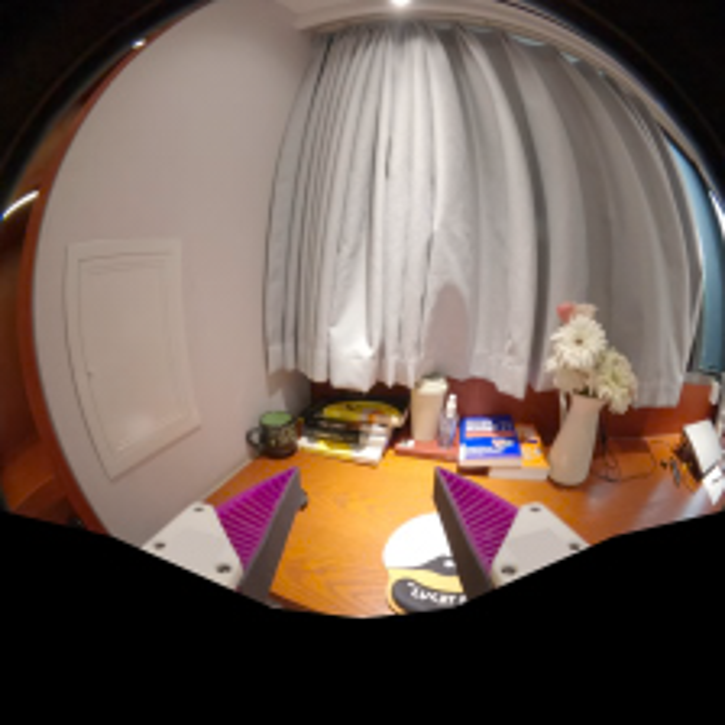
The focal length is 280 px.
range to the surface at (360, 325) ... 59.4 centimeters.
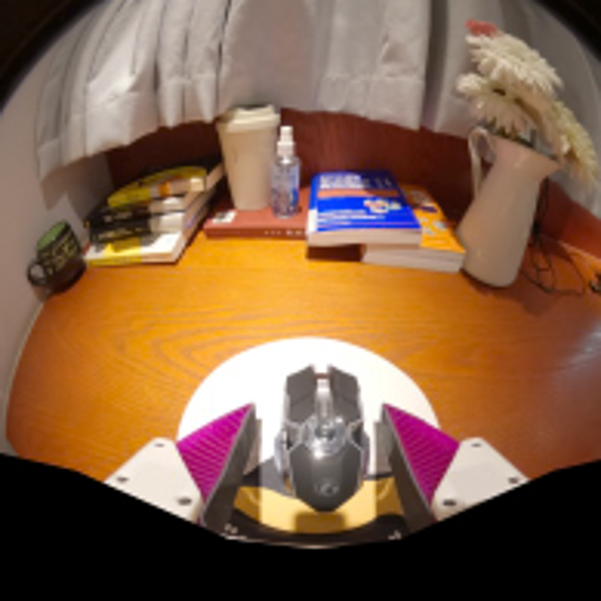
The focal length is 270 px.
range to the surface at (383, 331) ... 28.1 centimeters.
